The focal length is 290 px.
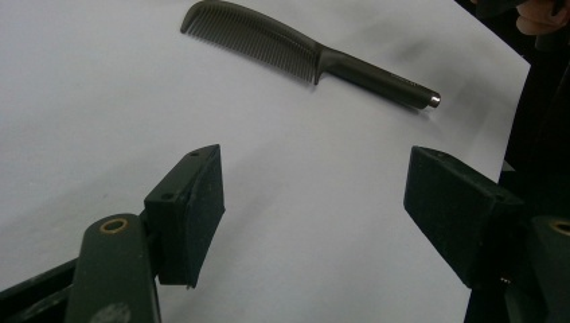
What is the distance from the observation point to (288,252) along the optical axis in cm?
15.4

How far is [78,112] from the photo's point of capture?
0.482ft

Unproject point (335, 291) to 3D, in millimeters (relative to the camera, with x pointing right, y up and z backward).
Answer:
(26, -68, -153)

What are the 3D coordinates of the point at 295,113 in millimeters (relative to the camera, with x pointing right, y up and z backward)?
(7, 34, -207)

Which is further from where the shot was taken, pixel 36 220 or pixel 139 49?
pixel 139 49

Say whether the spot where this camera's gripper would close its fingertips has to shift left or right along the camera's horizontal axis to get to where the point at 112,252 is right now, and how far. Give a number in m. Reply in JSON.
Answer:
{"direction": "left", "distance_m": 0.044}

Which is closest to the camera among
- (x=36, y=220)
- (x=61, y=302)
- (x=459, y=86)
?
(x=61, y=302)

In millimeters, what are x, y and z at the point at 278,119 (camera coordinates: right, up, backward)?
(-4, 29, -198)

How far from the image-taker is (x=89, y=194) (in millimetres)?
131

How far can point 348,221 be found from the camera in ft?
0.587

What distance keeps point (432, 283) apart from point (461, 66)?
0.969 feet

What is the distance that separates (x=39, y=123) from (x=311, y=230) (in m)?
0.146

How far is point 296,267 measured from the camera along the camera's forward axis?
15.1 cm

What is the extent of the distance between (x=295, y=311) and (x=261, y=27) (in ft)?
0.663

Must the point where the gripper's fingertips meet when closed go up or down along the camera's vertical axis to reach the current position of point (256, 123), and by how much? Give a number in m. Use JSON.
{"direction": "up", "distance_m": 0.027}

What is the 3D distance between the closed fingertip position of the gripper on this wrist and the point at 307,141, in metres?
0.088

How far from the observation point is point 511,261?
70 millimetres

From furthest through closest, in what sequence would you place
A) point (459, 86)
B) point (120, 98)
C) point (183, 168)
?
1. point (459, 86)
2. point (120, 98)
3. point (183, 168)

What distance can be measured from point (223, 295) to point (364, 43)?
269 millimetres

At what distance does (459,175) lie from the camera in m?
0.079

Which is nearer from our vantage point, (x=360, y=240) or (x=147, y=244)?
(x=147, y=244)

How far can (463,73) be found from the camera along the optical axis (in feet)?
1.165

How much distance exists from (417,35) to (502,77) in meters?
0.145

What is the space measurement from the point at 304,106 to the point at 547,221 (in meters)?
0.165

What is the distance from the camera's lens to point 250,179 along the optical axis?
0.167 meters

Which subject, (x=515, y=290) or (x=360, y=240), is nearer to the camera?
(x=515, y=290)

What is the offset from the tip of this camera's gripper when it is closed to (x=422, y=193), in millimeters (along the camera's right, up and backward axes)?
(34, -8, 18)
